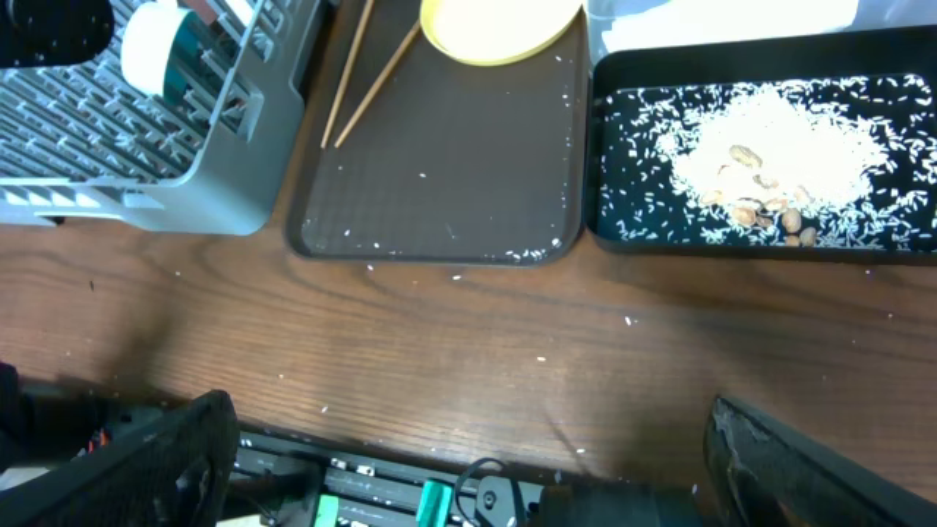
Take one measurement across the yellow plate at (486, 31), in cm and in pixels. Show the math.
Actual span ≈ 15.3 cm
Edge pixels: (423, 32), (562, 32)
Span in the image = 562 - 423 = 139 px
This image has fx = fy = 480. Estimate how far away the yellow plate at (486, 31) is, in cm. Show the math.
Distance = focal length · actual span / span in the image = 480 · 15.3 / 139 = 52.8 cm
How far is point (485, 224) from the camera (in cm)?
43.5
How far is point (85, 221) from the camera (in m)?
0.60
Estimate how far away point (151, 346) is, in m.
0.50
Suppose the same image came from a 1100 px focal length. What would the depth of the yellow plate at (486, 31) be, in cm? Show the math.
Distance = focal length · actual span / span in the image = 1100 · 15.3 / 139 = 121.1 cm
